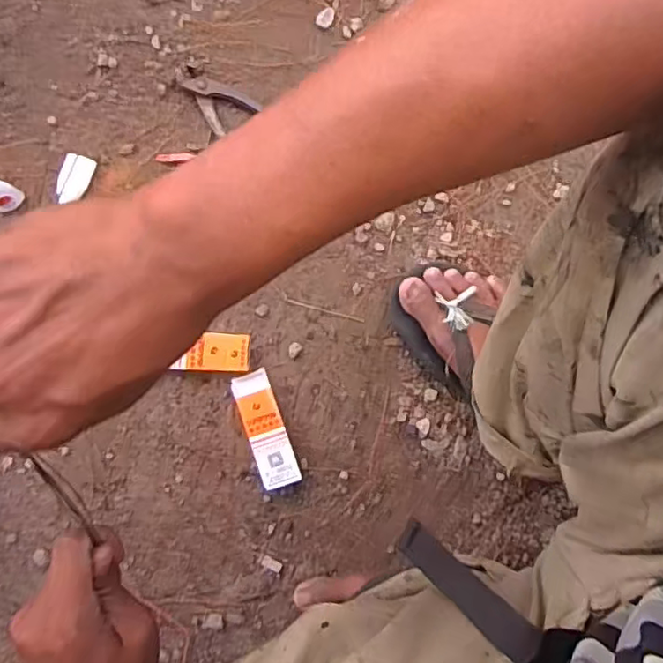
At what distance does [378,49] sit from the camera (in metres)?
0.20

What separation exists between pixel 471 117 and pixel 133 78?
1.897 ft

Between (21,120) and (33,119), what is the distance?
0.51 inches

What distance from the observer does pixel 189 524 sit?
2.160 ft

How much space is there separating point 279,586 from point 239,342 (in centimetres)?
26.5

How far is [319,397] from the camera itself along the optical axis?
668 mm

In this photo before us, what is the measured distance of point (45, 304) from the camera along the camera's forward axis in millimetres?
236

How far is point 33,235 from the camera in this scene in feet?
0.78

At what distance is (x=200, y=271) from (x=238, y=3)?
1.856 feet

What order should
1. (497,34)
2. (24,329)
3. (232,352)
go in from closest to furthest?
(497,34)
(24,329)
(232,352)

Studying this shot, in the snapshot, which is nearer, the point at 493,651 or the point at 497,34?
the point at 497,34

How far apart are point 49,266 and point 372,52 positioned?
5.63 inches

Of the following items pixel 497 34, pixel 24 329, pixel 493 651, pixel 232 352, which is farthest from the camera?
pixel 232 352

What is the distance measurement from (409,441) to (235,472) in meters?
0.19

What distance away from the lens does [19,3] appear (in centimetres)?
67.0

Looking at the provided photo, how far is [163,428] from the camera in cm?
66.2

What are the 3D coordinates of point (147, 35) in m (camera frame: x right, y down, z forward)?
(-0.202, -0.326, 0.677)

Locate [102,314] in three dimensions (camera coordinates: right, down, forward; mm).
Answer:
(-90, -7, 243)

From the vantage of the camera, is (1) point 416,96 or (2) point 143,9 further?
(2) point 143,9

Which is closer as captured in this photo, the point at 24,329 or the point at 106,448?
the point at 24,329

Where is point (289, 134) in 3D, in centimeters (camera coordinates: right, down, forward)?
(-1.5, -7.0, 21.9)

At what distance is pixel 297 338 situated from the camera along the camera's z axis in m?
0.67

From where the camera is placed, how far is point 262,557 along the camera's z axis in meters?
0.66
